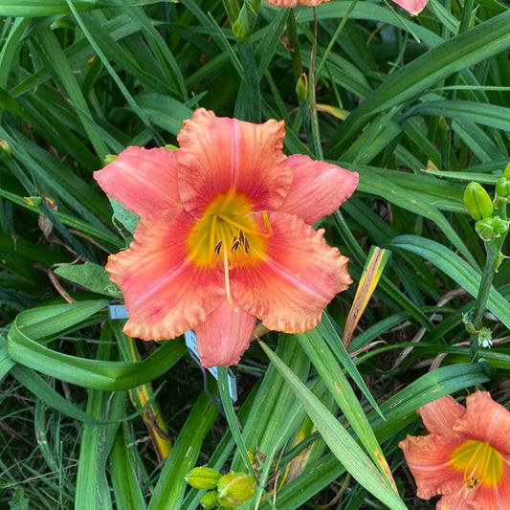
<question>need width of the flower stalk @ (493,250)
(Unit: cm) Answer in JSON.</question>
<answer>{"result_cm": 0.7}</answer>
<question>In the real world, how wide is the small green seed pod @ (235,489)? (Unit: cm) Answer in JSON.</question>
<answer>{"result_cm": 1.6}</answer>
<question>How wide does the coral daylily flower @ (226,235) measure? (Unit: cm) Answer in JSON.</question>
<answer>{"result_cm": 12.8}</answer>
